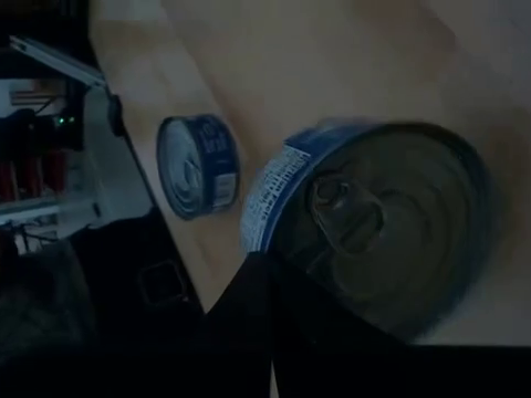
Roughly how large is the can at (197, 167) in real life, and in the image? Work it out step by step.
Actual span ~ 7.6 cm
Endpoints: (192, 116), (203, 213)
Apparent span = sqrt((203 - 192)**2 + (213 - 116)**2) = 98 px
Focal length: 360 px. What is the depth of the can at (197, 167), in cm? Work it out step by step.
Distance from the camera = focal length * actual span / apparent span = 360 * 7.6 / 98 = 27.9 cm
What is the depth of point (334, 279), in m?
0.12
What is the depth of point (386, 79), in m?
0.16
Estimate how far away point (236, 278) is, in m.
0.08
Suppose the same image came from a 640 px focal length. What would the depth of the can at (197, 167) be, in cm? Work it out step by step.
Distance from the camera = focal length * actual span / apparent span = 640 * 7.6 / 98 = 49.6 cm
